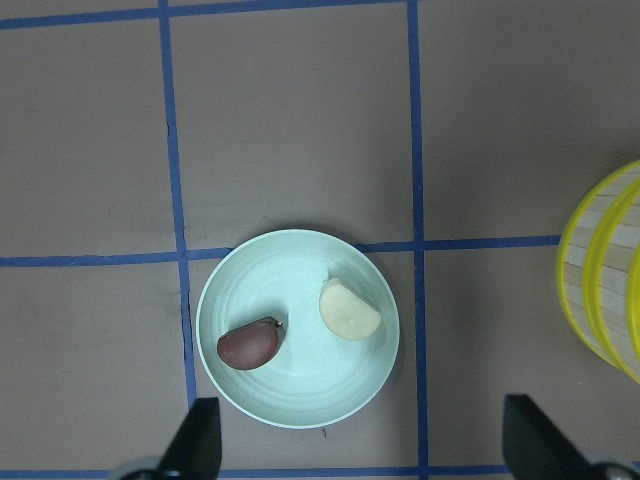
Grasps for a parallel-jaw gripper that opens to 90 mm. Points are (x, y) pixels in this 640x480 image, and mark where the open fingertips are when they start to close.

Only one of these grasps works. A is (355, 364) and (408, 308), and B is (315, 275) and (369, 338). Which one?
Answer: B

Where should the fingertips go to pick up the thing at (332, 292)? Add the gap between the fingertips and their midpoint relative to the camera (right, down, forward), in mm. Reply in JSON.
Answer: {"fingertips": [[325, 331], [363, 282]], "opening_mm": 64, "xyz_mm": [22, 66, 472]}

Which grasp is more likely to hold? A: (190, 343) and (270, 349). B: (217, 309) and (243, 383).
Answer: B

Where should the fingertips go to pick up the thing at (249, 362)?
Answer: [[243, 312], [267, 367]]

